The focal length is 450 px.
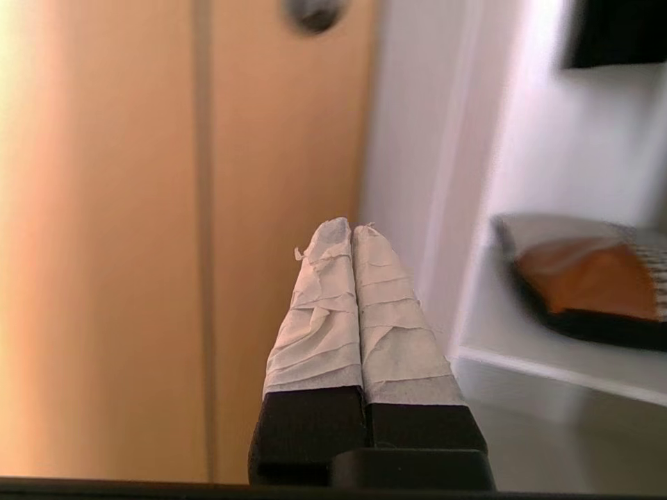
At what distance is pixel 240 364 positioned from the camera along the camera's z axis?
0.465 m

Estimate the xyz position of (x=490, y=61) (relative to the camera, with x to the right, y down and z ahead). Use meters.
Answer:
(0.152, -0.183, 0.453)

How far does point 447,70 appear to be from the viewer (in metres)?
0.462

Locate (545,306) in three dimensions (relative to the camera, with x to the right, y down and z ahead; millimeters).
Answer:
(338, 92, 746)

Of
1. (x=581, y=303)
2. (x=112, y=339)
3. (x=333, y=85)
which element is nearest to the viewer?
(x=333, y=85)

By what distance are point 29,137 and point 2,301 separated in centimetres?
22.5

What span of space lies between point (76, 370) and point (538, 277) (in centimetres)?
68.2

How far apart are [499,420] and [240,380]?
95.6 centimetres

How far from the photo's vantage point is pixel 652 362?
27.89 inches

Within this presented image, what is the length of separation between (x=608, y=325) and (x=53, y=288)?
2.620 ft

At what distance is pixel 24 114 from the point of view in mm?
431

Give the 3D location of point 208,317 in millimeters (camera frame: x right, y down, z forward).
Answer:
(-127, 69, 455)

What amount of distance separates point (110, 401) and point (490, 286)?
0.659 m

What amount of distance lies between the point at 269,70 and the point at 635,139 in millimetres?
910

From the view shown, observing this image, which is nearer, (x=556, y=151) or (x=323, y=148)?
(x=323, y=148)

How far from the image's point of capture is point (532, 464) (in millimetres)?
1083

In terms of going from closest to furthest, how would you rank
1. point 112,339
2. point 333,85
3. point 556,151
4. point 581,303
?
1. point 333,85
2. point 112,339
3. point 581,303
4. point 556,151

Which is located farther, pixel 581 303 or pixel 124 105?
pixel 581 303

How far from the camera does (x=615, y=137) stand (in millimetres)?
983

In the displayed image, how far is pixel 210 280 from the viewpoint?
0.440m

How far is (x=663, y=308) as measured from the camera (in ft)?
2.336

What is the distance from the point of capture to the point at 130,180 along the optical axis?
16.84 inches

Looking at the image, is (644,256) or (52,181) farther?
(644,256)
